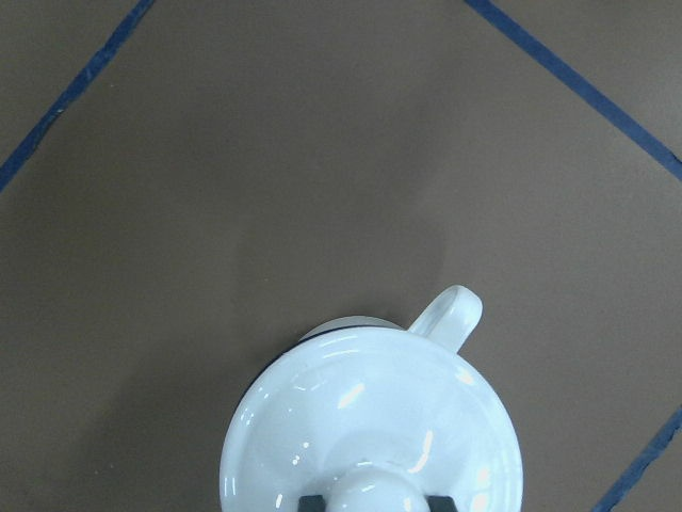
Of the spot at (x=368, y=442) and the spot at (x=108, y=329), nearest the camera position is the spot at (x=368, y=442).
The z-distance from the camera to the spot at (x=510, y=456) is 18.4 centimetres.
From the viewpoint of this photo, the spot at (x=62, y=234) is 29.5 centimetres away.
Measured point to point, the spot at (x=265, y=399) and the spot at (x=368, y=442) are 4.0 centimetres apart.
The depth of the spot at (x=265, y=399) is 18.0 centimetres.
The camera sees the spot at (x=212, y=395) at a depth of 29.3 centimetres.
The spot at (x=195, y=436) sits 29.3 centimetres from the camera.
